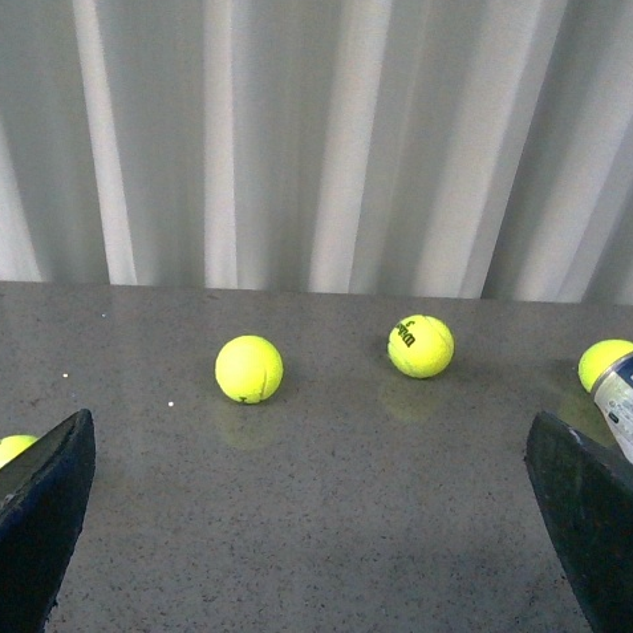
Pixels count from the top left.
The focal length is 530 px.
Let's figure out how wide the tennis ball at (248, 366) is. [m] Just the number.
0.065
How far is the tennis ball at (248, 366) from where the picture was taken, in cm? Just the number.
50.7
